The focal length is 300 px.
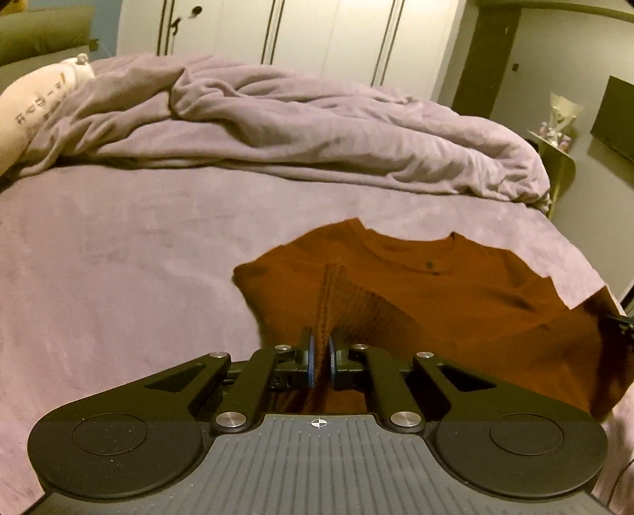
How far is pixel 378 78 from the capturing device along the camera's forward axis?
1824 millimetres

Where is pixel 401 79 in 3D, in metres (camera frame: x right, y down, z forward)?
(0.618, -1.345, 1.826)

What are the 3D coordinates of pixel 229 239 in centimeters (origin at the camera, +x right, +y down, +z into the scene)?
(-11.0, -2.9, 36.1)

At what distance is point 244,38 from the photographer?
5.163ft

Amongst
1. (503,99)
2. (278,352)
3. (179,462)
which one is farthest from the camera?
(503,99)

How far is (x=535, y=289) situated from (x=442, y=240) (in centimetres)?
18.2

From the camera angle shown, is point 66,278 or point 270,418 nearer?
point 270,418

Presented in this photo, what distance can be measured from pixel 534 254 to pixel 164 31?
2419mm

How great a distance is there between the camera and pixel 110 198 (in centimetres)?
38.1

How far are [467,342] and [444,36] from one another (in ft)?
7.645

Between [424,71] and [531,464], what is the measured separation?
2395mm

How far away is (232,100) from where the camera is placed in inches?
20.38

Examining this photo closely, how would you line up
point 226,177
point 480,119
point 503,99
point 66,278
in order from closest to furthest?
1. point 66,278
2. point 226,177
3. point 480,119
4. point 503,99

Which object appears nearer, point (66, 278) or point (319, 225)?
point (66, 278)

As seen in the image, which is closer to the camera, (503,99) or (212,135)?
(212,135)

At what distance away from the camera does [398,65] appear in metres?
1.755

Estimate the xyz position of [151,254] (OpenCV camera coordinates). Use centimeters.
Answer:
(-19.6, -0.9, 31.1)

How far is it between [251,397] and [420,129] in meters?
0.772

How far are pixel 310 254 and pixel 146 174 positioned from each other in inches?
13.88

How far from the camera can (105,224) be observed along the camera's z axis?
1.090ft

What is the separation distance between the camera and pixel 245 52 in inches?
64.77

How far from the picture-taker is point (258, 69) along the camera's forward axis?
71.9cm

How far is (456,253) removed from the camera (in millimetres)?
418
